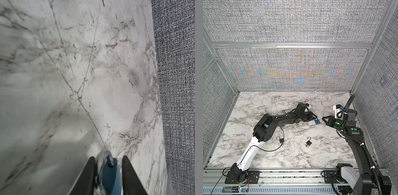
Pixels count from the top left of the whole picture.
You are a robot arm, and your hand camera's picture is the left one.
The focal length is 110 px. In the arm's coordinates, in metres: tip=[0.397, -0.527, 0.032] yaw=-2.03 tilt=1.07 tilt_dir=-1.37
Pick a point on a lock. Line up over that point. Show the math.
Lock: pixel (110, 175)
Where the gripper would land: (106, 162)
Gap right in the image ≈ -0.005 m, ignoring height (the point only appears right of the landing spot because of the viewpoint)
Gap up in the image ≈ -0.006 m
Image right, in the arm's axes = (cos(yaw), sin(yaw)) = (cos(-2.03), sin(-2.03)) = (-0.443, -0.896)
Image up, in the arm's axes = (-sin(yaw), cos(yaw)) = (0.896, -0.443)
Move = gap right * image right + gap up * image up = -0.005 * (-0.443, -0.896) + (-0.006) * (0.896, -0.443) = (-0.003, 0.007) m
Goal = tip + move = (0.397, -0.527) + (-0.003, 0.007) = (0.394, -0.520) m
Length of the move = sqrt((-0.003)^2 + 0.007^2) = 0.008 m
Lined up already (within 0.02 m)? 0.008 < 0.02, so yes
